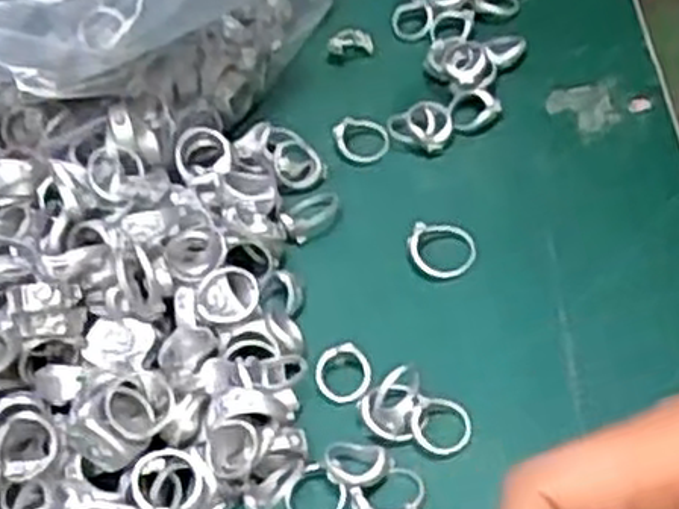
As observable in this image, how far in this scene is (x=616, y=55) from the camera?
484mm

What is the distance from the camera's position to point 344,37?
0.52 m

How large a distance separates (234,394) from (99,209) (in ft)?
0.32

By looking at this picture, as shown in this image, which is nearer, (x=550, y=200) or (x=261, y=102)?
(x=550, y=200)

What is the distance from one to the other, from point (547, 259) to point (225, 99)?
173 mm

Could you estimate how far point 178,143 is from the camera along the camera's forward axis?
1.534 ft

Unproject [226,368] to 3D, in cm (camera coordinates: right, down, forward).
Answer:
(-3.9, 4.2, 38.6)

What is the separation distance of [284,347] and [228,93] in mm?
150

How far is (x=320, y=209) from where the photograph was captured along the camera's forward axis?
1.495 feet

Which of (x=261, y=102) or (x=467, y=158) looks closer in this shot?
(x=467, y=158)

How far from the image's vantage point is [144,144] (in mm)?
463

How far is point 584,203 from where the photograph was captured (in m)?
0.43

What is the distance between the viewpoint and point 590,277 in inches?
15.83

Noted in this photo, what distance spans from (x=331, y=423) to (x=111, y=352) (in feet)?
0.27

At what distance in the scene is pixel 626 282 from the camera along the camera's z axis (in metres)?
0.40

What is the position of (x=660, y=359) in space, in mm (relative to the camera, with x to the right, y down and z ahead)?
(118, 39, 375)

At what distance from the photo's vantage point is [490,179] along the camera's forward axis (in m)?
0.45

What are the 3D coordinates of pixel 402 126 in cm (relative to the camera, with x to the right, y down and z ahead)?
(2.9, -5.6, 47.6)

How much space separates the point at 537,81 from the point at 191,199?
0.16m
